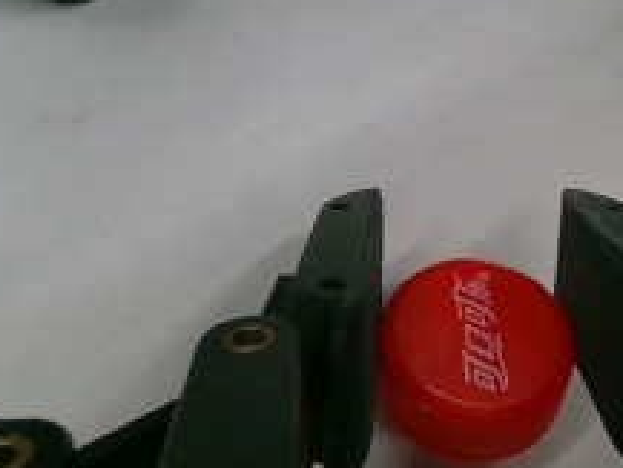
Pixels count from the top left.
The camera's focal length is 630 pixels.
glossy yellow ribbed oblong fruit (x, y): not in this picture
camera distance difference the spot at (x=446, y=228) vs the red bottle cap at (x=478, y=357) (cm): 6
